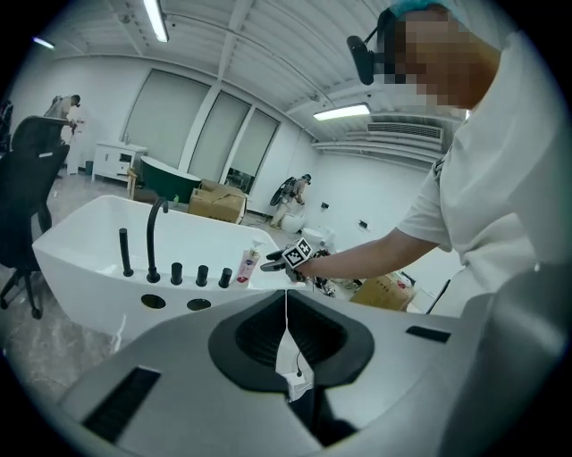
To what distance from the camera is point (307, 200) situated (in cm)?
394.7

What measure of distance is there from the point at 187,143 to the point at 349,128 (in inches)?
137.45

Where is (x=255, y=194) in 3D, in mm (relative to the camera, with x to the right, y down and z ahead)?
(-791, -875, 3436)

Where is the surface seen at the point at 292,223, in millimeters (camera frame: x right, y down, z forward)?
(184, -93, 3333)

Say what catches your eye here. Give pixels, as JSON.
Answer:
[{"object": "tub", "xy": [81, 260]}, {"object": "tall curved faucet", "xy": [151, 236]}]

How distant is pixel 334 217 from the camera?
311.1 centimetres

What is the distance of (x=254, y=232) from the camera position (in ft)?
3.94

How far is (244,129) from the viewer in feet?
8.71

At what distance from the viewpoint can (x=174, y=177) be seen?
1.94m

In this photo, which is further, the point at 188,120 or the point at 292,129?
the point at 292,129

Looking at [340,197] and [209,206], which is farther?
[340,197]

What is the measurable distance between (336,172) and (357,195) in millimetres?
952

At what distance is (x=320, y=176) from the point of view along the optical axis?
12.089 feet

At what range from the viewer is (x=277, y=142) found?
314.0 centimetres

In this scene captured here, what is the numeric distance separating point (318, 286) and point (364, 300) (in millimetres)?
653

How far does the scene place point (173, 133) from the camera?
6.602ft

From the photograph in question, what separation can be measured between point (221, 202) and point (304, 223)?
2.58 m

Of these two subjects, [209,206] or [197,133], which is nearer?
[209,206]
